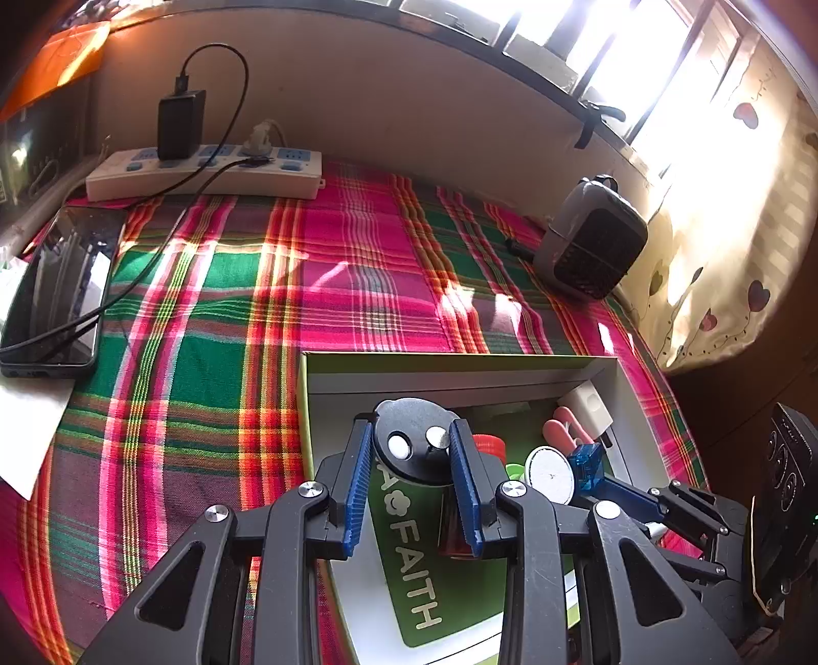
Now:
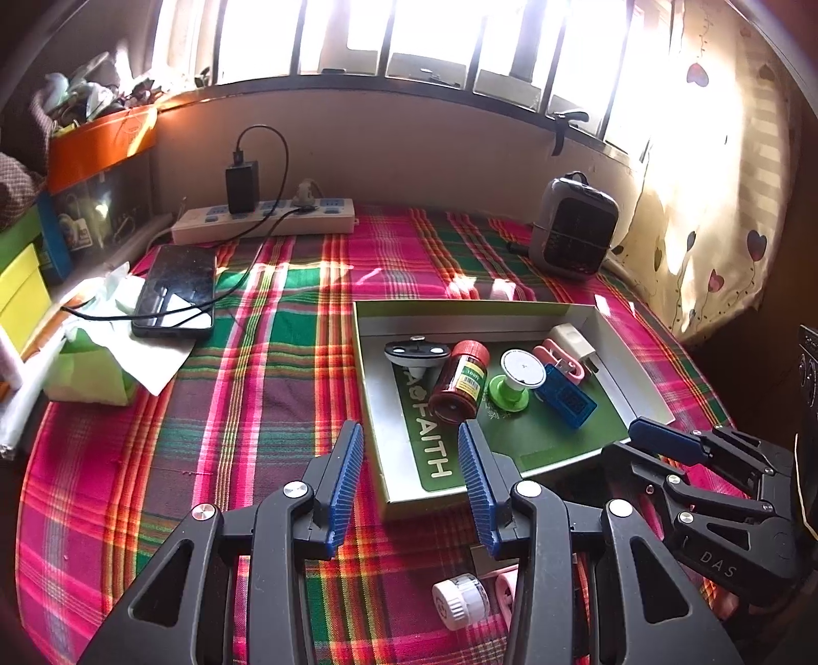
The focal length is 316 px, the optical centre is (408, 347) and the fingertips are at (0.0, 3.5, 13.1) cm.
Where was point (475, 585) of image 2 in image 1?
out of view
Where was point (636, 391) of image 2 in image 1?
[638, 463]
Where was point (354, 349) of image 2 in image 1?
[299, 419]
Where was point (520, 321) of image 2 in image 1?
[531, 376]
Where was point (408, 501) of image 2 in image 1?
out of view
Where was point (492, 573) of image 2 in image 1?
out of view
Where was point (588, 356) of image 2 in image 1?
[606, 430]
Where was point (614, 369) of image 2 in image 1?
[622, 437]
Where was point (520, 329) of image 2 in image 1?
[527, 383]
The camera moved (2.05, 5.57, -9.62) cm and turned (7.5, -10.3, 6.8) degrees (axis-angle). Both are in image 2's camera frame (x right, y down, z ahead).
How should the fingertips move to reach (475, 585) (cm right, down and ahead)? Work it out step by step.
In image 1: out of view, so can't triangulate
Depth by eye: about 11.1 cm
Right of the camera: about 3.1 cm
Down from the camera: about 10.8 cm
Offset = (right, down, depth) - fingertips = (3.1, 10.8, 11.1) - (0.0, 3.5, 13.1) = (3.1, 7.3, -2.0) cm
Between the fingers? no
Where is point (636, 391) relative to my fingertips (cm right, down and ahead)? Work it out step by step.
In image 1: (638, 463)
Lens distortion: too large to triangulate
Depth by eye: about 23.2 cm
Right of the camera: about 20.9 cm
Down from the camera: about 4.0 cm
Offset = (right, down, depth) - fingertips = (20.9, 4.0, 23.2) - (0.0, 3.5, 13.1) = (20.9, 0.5, 10.1) cm
Between the fingers? no
